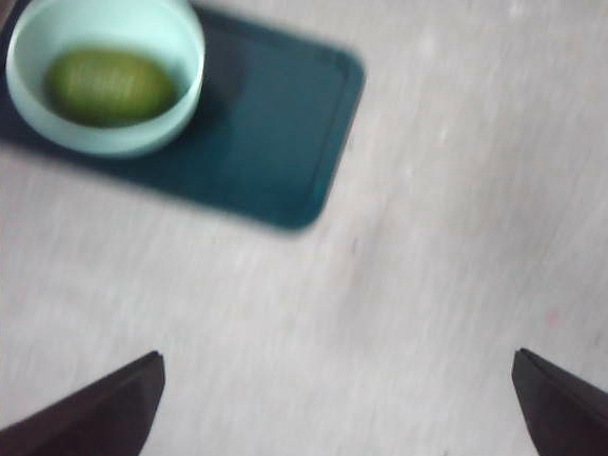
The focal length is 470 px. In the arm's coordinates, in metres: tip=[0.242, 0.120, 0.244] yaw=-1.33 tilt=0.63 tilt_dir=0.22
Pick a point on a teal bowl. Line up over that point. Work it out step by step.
Teal bowl: at (162, 31)
Going straight down, the gripper lands at: (330, 371)
Error right in the picture ≈ -0.123 m
Error up in the picture ≈ 0.229 m
Picture right, in the arm's axes = (cos(yaw), sin(yaw)) = (cos(-1.33), sin(-1.33)) = (0.238, -0.971)
Picture up, in the arm's axes = (-sin(yaw), cos(yaw)) = (0.971, 0.238)
Move = error right * picture right + error up * picture up = -0.123 * (0.238, -0.971) + 0.229 * (0.971, 0.238) = (0.193, 0.174) m
New position = tip + move = (0.242, 0.120) + (0.193, 0.174) = (0.435, 0.294) m
Distance to move = sqrt(0.193^2 + 0.174^2) = 0.260 m
Already lined up (within 0.02 m)? 0.260 >= 0.02, so no
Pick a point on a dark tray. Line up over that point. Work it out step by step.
Dark tray: at (256, 155)
Going straight down, the gripper lands at: (330, 371)
Error right in the picture ≈ -0.061 m
Error up in the picture ≈ 0.159 m
Picture right, in the arm's axes = (cos(yaw), sin(yaw)) = (cos(-1.33), sin(-1.33)) = (0.238, -0.971)
Picture up, in the arm's axes = (-sin(yaw), cos(yaw)) = (0.971, 0.238)
Move = error right * picture right + error up * picture up = -0.061 * (0.238, -0.971) + 0.159 * (0.971, 0.238) = (0.140, 0.097) m
New position = tip + move = (0.242, 0.120) + (0.140, 0.097) = (0.382, 0.217) m
Distance to move = sqrt(0.140^2 + 0.097^2) = 0.170 m
Already lined up (within 0.02 m)? 0.170 >= 0.02, so no
